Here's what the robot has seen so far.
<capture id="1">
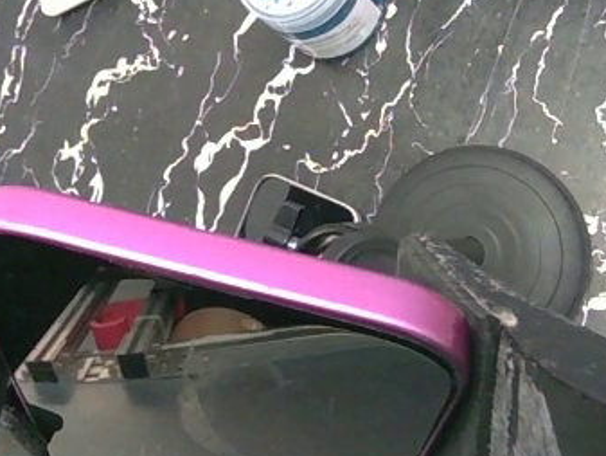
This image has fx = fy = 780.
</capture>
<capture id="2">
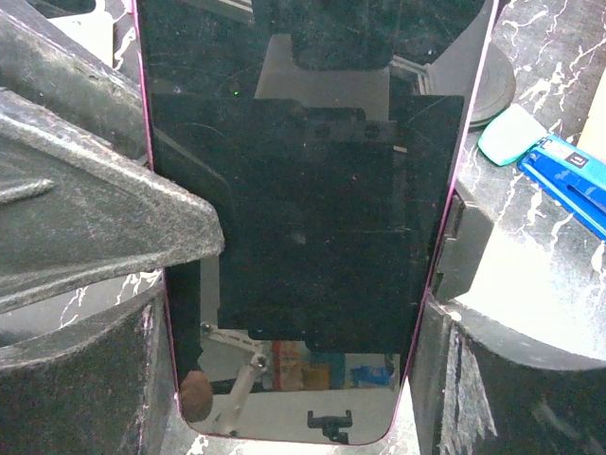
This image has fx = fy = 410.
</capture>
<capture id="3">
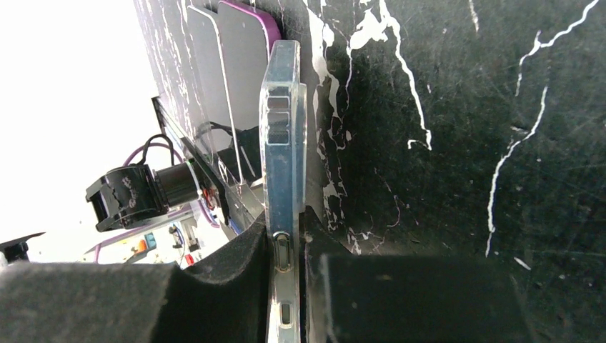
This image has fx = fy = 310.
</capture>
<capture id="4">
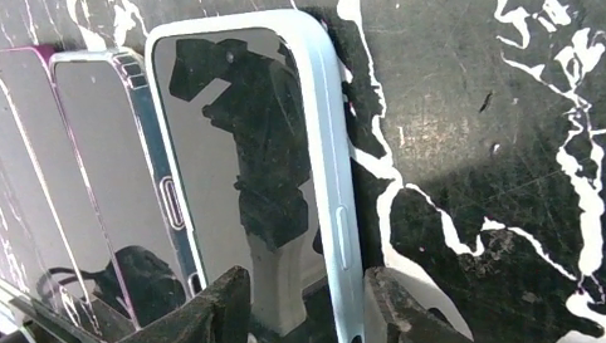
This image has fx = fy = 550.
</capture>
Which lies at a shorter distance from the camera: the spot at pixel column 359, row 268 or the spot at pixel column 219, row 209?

The spot at pixel column 359, row 268.

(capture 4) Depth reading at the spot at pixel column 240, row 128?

15.9 centimetres.

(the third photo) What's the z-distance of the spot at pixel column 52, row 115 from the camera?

60.3 centimetres.

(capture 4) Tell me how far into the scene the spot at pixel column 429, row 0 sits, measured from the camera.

11.1 centimetres.

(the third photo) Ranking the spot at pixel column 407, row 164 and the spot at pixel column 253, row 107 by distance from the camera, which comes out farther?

The spot at pixel column 253, row 107.

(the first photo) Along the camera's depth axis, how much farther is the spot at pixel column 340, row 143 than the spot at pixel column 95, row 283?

35.5 centimetres.

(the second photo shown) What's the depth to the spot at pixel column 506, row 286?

36.6 centimetres.

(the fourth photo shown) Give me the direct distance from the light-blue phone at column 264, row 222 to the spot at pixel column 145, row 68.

7.4 centimetres.

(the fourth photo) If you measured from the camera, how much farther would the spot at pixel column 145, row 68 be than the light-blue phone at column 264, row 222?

3.1 centimetres.

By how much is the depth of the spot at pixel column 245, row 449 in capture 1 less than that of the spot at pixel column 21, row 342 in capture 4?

36.7 centimetres.

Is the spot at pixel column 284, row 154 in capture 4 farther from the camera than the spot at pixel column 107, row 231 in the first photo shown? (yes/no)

Yes.

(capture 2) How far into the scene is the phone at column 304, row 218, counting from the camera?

10.2 centimetres.

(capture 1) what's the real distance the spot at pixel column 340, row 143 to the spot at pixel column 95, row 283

36.3 centimetres.

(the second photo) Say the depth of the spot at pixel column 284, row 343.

12.1 centimetres.

